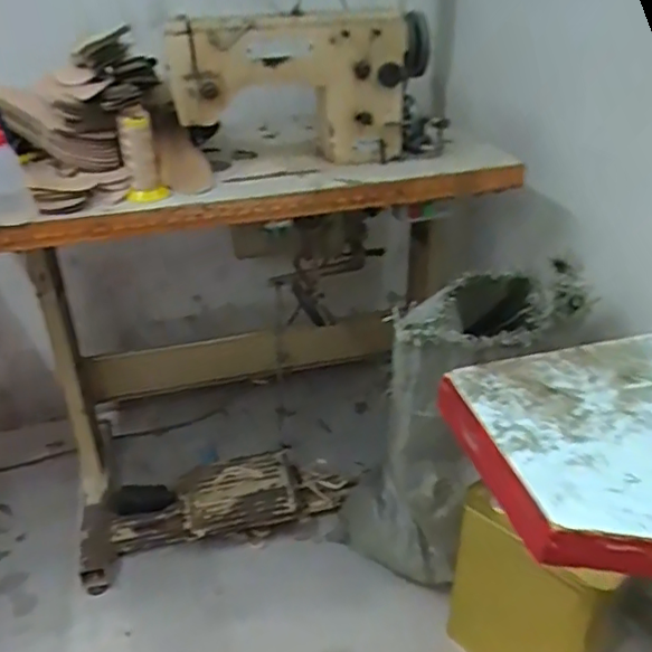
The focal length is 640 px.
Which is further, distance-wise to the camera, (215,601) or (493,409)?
(215,601)

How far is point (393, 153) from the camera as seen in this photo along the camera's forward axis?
104.6 centimetres

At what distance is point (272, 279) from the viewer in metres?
1.386

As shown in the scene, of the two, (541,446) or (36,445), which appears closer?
(541,446)

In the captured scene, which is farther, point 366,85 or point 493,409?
point 366,85

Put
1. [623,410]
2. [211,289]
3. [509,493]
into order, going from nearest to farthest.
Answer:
[509,493], [623,410], [211,289]

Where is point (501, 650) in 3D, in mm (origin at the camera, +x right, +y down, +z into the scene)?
(295, 544, 1075)

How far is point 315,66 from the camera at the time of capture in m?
1.049

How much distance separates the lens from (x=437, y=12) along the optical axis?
1.383 metres

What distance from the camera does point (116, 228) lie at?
0.912 metres

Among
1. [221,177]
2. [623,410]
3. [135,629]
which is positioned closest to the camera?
[623,410]

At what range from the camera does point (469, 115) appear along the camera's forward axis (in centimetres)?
154.5

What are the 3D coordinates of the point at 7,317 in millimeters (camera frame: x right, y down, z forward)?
(-651, -18, 1301)

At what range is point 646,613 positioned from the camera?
1056 mm

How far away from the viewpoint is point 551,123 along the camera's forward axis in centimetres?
160.8

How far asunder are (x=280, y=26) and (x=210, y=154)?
0.917 feet

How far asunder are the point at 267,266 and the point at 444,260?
1.246 feet

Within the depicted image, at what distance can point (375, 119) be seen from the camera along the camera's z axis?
3.323 feet

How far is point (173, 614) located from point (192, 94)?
91.0cm

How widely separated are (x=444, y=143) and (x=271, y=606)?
2.897 ft

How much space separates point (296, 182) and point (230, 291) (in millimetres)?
545

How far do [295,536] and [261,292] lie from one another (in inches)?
21.19

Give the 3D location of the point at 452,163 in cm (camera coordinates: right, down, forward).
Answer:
(21.7, -27.9, 109.6)
